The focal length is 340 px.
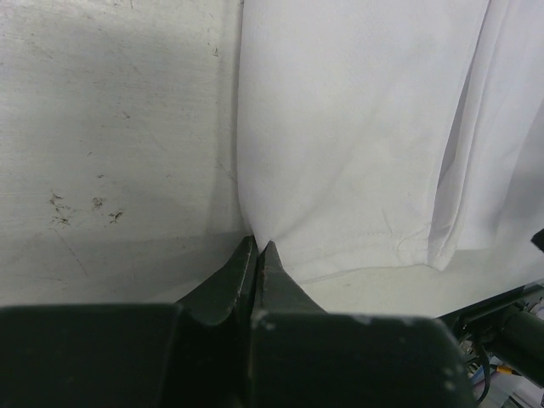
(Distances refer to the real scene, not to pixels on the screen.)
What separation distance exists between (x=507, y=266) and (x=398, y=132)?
0.261 metres

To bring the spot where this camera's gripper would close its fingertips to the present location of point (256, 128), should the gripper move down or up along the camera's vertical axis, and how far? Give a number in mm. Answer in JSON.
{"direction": "up", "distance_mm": 48}

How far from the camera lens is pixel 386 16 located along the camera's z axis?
0.464ft

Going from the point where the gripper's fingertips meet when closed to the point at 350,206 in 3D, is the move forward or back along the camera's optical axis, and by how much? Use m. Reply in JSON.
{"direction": "forward", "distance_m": 0.029}

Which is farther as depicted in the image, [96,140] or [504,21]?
[504,21]

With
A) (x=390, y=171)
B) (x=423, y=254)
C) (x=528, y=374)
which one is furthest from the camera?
(x=528, y=374)

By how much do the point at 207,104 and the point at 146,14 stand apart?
3.2cm

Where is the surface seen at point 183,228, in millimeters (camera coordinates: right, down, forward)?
(-34, 8, 131)

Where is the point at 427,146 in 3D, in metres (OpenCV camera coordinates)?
(0.090, -0.035, 0.190)

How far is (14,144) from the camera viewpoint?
0.305 feet

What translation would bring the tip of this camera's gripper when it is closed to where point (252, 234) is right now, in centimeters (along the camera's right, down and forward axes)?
(-0.3, -0.5, 0.1)

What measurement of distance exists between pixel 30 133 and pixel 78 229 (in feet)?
0.109

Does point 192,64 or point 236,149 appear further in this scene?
point 236,149

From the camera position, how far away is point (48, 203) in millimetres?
103

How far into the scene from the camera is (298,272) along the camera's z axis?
0.576 feet

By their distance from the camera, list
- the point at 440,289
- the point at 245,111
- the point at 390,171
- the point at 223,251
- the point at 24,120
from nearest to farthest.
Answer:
the point at 24,120 < the point at 245,111 < the point at 223,251 < the point at 390,171 < the point at 440,289

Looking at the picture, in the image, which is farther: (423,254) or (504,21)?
(423,254)

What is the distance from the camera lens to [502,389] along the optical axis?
0.563 m

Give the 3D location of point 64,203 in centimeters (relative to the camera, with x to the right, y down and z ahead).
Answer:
(-6.6, -0.1, 10.5)

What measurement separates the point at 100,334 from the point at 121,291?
0.107 metres

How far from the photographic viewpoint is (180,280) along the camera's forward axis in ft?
0.460

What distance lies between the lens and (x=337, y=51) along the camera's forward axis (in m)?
0.136

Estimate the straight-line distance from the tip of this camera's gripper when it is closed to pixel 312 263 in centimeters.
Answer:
4.2

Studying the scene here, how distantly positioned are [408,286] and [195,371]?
234 millimetres

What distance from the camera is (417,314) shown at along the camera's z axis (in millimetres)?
276

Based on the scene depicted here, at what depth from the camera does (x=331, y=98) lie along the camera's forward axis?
14.4 cm

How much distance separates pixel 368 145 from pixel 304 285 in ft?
0.267
